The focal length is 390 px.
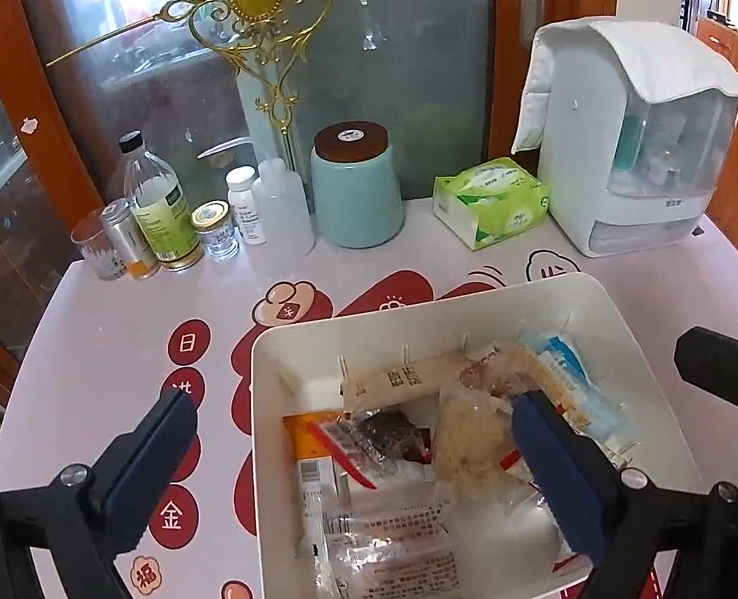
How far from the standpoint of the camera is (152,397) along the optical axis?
37.4 centimetres

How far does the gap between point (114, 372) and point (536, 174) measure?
64.2cm

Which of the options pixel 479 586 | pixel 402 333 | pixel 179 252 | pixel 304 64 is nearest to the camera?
pixel 479 586

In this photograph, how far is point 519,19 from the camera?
392mm

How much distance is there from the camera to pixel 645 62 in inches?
10.03

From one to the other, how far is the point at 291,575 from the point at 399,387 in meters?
0.179

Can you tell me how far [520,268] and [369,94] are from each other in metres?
0.299

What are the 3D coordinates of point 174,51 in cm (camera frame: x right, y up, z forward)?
(-23.8, 30.5, 37.0)

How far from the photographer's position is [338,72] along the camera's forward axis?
0.443 meters

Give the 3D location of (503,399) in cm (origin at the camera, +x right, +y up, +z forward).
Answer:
(10.4, -7.7, 28.5)

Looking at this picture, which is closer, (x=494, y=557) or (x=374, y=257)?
(x=494, y=557)

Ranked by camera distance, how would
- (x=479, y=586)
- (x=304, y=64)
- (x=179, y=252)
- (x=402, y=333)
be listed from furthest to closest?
1. (x=179, y=252)
2. (x=304, y=64)
3. (x=402, y=333)
4. (x=479, y=586)

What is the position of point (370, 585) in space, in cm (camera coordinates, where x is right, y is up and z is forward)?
(0.4, -19.6, 21.7)

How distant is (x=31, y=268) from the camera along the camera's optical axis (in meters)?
1.109

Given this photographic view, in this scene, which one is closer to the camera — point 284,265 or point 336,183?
point 336,183

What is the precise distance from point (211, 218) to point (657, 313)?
1.913 ft

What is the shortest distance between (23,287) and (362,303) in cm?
79.4

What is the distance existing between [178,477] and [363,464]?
181mm

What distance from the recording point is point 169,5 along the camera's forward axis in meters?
0.320

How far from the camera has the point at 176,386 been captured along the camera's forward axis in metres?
0.384

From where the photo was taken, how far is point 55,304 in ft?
1.568

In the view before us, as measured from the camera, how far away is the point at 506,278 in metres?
0.452
